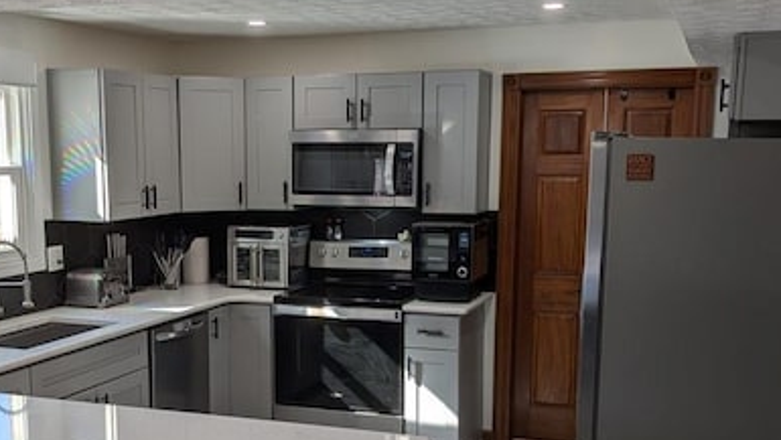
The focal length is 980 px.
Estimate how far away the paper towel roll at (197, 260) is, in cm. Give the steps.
Edge pixels: (195, 237), (195, 284)
Actual size ~ 27.6 cm
Apparent size = 284 - 237 = 47 px
Distance from the camera = focal length * actual size / apparent size = 980 * 27.6 / 47 = 575.5 cm
